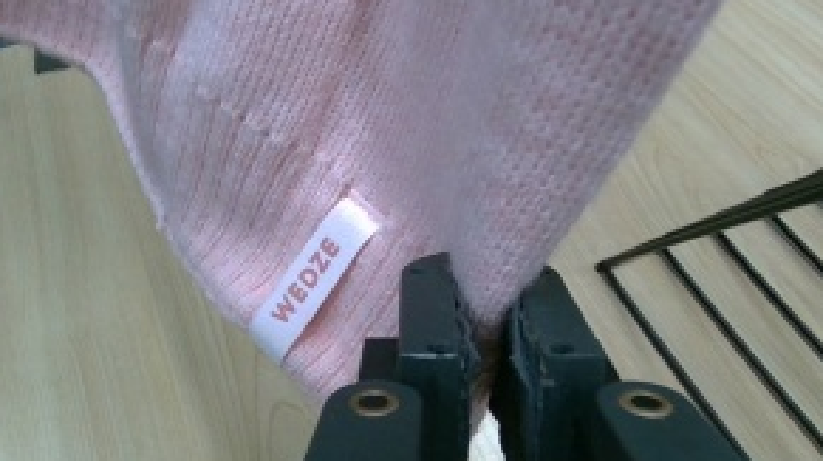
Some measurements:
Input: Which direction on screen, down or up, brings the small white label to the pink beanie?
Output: Up
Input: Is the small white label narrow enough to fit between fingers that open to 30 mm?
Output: Yes
